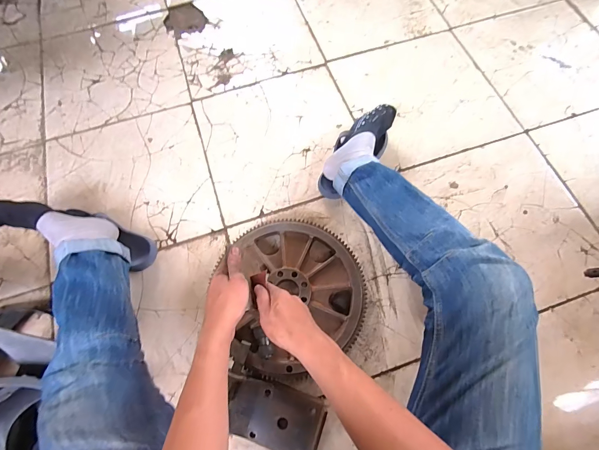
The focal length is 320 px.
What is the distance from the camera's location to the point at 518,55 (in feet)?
2.995

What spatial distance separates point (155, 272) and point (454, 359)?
61.8 cm

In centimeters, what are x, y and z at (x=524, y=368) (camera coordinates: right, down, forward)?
(27.1, 17.3, 38.9)

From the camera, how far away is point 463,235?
49.3cm

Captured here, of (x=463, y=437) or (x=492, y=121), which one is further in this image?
(x=492, y=121)

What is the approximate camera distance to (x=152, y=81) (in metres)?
0.935

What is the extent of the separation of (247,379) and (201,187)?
45.7cm

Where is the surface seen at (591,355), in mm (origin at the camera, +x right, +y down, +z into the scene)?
(581, 260, 643)

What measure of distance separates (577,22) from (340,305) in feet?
3.614

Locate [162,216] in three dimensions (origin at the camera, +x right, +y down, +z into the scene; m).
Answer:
(-0.331, -0.020, 0.781)

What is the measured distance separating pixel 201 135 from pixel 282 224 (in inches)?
14.08

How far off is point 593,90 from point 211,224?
1063 millimetres

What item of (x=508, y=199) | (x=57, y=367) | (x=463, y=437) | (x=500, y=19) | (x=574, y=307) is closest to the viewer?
(x=463, y=437)

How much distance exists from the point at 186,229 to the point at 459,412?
0.635 metres

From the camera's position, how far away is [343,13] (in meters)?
0.991

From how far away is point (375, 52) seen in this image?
0.941m

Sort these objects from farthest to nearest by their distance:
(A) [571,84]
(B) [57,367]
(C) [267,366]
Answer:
(A) [571,84] > (C) [267,366] > (B) [57,367]

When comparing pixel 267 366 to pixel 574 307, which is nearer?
pixel 267 366

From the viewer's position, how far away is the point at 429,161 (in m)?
0.808

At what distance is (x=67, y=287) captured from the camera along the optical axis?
22.32 inches

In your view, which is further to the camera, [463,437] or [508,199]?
[508,199]

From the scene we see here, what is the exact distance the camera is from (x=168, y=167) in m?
0.828

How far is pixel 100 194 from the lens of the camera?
802 millimetres
